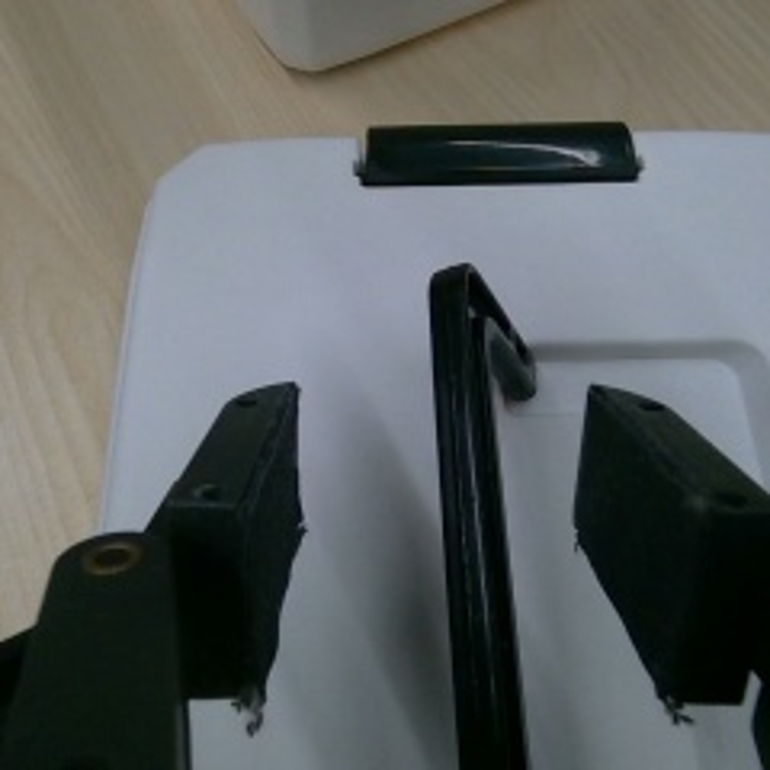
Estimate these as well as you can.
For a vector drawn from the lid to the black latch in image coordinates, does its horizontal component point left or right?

right

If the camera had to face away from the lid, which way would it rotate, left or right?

right

